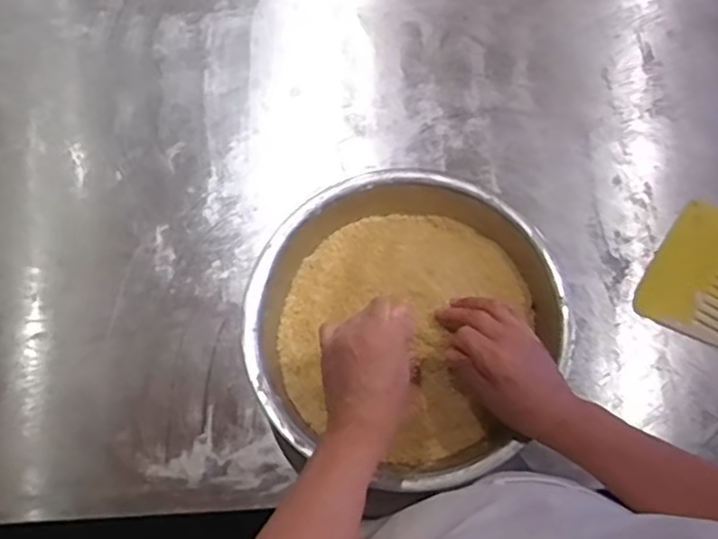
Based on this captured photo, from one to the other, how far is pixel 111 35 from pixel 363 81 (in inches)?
14.37

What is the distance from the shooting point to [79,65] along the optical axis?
96.5 cm

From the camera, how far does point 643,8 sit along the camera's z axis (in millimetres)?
968

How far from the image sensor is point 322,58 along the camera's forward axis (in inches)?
37.81

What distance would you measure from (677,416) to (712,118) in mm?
390

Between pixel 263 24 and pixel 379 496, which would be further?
pixel 263 24

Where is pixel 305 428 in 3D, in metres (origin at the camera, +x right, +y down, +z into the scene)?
(-0.054, 0.161, 0.706)

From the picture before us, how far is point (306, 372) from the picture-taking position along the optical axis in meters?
0.744

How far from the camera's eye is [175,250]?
0.867m

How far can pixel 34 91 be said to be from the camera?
0.960 meters

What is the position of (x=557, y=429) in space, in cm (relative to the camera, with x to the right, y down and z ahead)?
(17.2, 13.8, 59.9)

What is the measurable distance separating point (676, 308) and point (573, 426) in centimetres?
28.5

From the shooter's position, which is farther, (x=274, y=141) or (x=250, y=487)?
(x=274, y=141)

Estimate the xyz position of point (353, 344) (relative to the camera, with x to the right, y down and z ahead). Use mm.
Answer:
(-5, 63, 591)

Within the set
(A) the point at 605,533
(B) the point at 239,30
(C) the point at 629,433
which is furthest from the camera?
(B) the point at 239,30

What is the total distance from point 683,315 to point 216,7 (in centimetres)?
74.0

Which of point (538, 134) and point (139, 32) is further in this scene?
point (139, 32)

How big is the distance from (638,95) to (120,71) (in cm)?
69.9

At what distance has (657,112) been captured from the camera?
89.5 cm

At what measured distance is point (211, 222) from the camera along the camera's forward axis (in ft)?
2.871

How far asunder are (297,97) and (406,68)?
155 millimetres

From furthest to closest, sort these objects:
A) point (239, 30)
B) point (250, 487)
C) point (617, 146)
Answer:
point (239, 30) → point (617, 146) → point (250, 487)

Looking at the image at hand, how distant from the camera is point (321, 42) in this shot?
0.974m
